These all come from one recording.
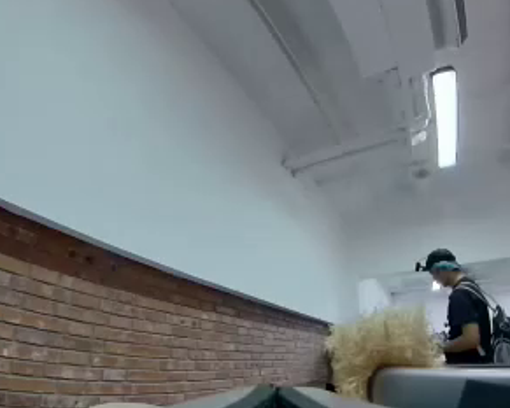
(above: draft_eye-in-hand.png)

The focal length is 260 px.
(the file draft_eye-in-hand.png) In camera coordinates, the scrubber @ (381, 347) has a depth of 10 cm.
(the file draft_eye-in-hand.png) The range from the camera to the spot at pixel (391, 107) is 255 cm.
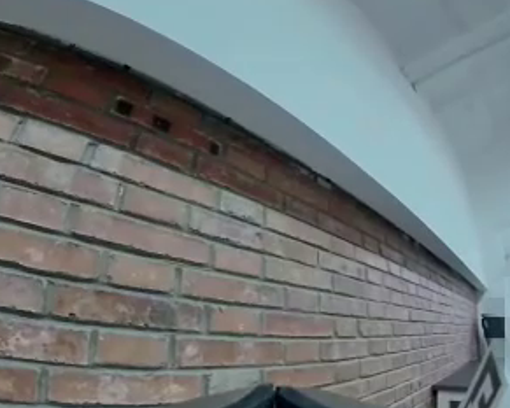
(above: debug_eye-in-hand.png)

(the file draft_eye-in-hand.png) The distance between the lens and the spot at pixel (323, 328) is 294 cm.
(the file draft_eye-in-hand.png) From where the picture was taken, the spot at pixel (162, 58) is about 155 cm away.
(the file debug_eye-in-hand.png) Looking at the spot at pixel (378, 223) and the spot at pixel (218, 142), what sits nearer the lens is the spot at pixel (218, 142).
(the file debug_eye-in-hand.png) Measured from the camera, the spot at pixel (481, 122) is 242 cm away.
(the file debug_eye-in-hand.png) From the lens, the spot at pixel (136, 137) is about 48 cm away.
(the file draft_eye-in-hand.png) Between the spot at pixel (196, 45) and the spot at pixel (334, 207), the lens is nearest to the spot at pixel (196, 45).
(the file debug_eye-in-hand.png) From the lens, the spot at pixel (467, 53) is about 151 cm away.
